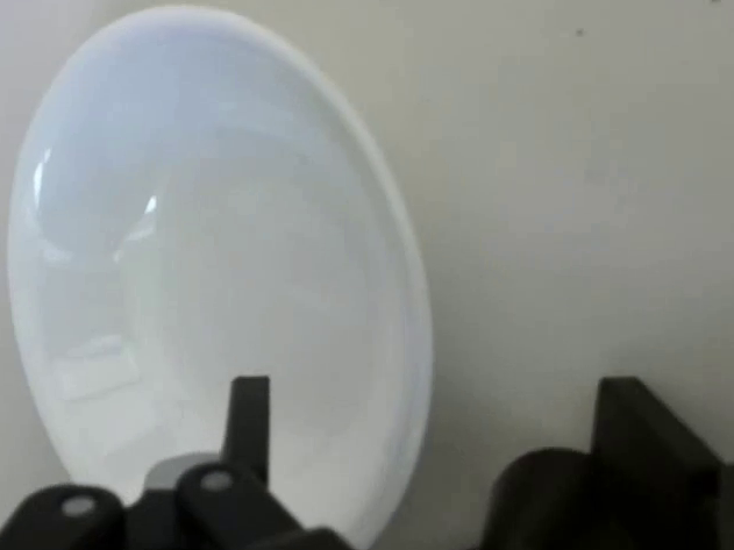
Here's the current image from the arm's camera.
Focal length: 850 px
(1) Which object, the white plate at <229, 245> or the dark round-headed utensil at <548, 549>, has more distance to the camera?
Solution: The white plate.
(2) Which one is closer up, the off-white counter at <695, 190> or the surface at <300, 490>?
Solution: The off-white counter at <695, 190>.
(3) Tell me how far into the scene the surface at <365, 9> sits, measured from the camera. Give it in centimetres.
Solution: 18.8cm.
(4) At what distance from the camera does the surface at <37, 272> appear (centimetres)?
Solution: 22.3cm.
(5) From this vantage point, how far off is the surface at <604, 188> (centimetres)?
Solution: 16.3cm.
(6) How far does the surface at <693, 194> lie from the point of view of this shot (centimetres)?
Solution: 15.4cm.
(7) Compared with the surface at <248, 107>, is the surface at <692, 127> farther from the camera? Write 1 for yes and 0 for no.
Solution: 0
